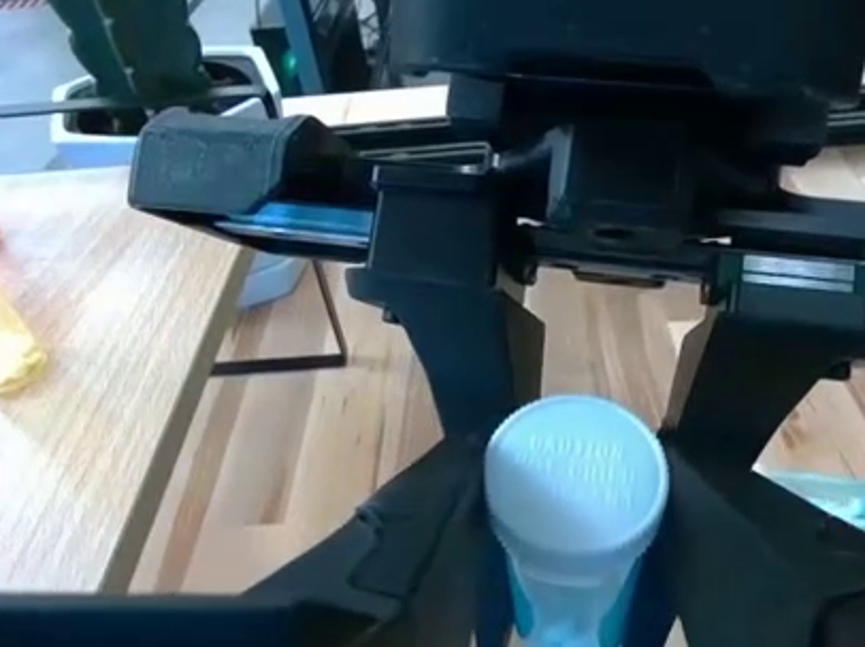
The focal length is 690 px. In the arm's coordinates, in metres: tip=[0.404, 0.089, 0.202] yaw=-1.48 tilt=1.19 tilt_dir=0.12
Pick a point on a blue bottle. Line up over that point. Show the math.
Blue bottle: at (572, 511)
Spot straight below the gripper: (582, 462)
Offset right in the image ≈ -0.002 m
Offset up in the image ≈ -0.017 m
Image right, in the arm's axes = (cos(yaw), sin(yaw)) = (cos(-1.48), sin(-1.48)) = (0.091, -0.996)
Image up, in the arm's axes = (-sin(yaw), cos(yaw)) = (0.996, 0.091)
Move = offset right · image right + offset up · image up = -0.002 · (0.091, -0.996) + (-0.017) · (0.996, 0.091) = (-0.017, 0.000) m
Goal = tip + move = (0.404, 0.089) + (-0.017, 0.000) = (0.387, 0.089) m
Length of the move = √((-0.017)² + 0.000²) = 0.017 m
Lined up already (within 0.02 m)? 0.017 < 0.02, so yes
